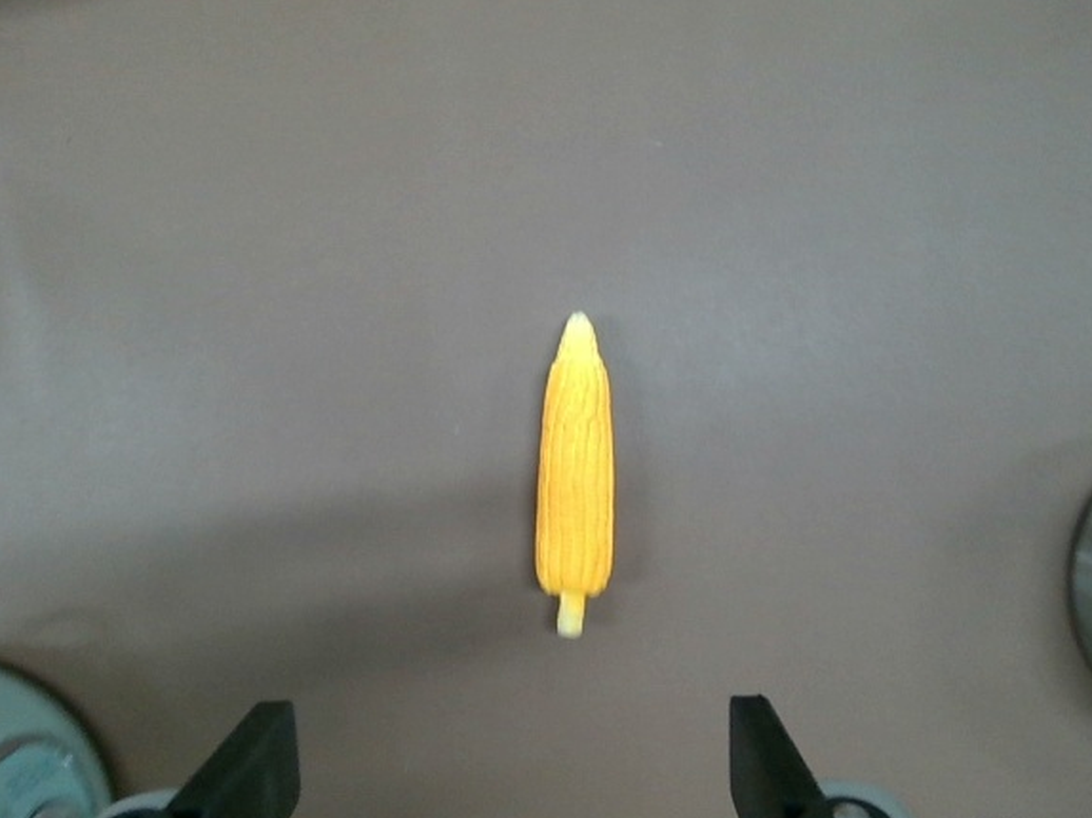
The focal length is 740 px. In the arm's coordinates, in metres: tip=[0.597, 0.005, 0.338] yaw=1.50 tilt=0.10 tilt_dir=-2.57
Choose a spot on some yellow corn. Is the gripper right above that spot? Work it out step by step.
Yellow corn: at (573, 539)
Going straight down, the gripper lands at: (572, 515)
Gap right in the picture: about 0.000 m
Gap up in the picture: about -0.016 m
Picture right, in the arm's axes = (cos(yaw), sin(yaw)) = (cos(1.50), sin(1.50)) = (0.071, 0.997)
Picture up, in the arm's axes = (-sin(yaw), cos(yaw)) = (-0.997, 0.071)
Move = gap right * picture right + gap up * picture up = 0.000 * (0.071, 0.997) + (-0.016) * (-0.997, 0.071) = (0.016, -0.001) m
New position = tip + move = (0.597, 0.005) + (0.016, -0.001) = (0.613, 0.004) m
Distance to move = sqrt(0.016^2 + (-0.001)^2) = 0.016 m
Lined up (within 0.02 m)? 0.016 < 0.02, so yes
